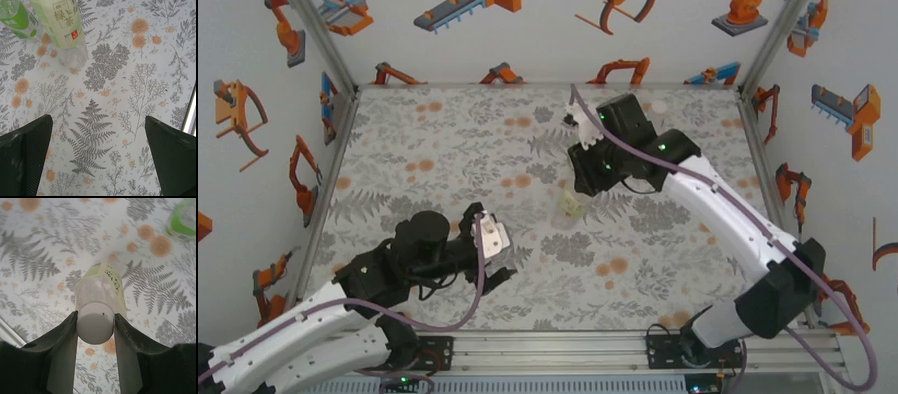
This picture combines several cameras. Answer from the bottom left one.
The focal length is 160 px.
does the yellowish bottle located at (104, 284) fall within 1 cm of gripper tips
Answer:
Nope.
